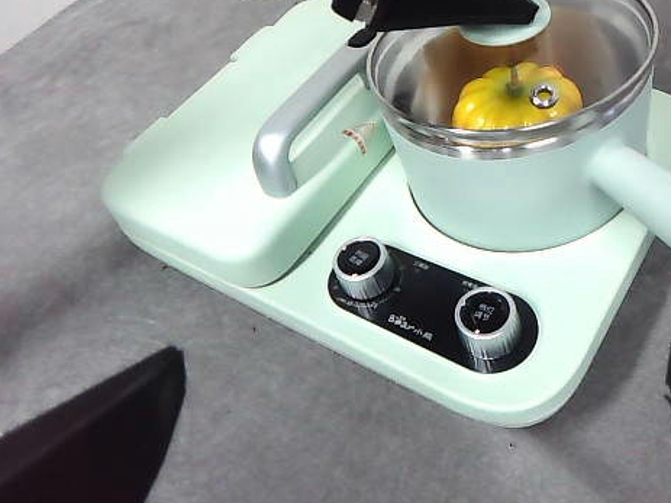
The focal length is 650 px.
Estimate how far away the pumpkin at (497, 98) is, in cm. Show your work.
Real span ≈ 7.3 cm
Endpoints: (454, 107), (576, 84)
Span in the image = √((576 − 454)² + (107 − 84)²) = 124 px
Distance from the camera = focal length × real span / span in the image = 650 × 7.3 / 124 = 38.3 cm
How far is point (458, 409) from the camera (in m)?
0.34
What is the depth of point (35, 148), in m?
0.66
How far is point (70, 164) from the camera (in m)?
0.63
